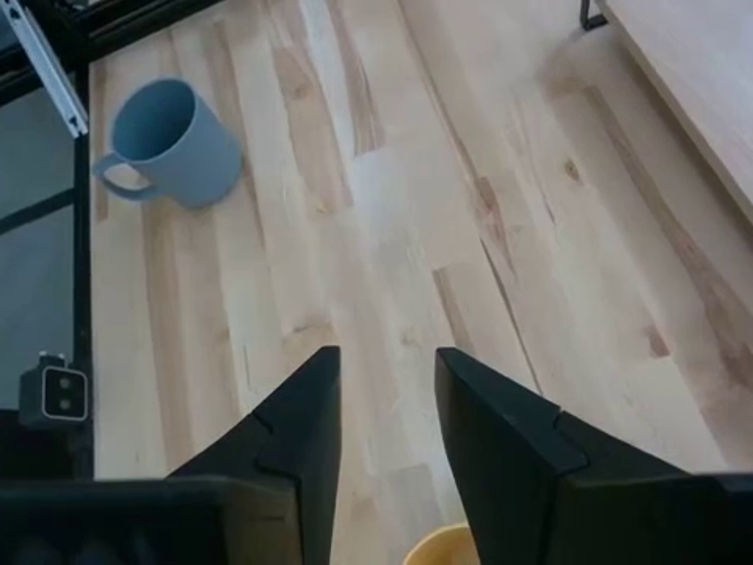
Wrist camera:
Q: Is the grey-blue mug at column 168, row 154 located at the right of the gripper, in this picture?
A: no
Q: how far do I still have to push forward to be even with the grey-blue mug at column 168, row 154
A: 32.3 cm
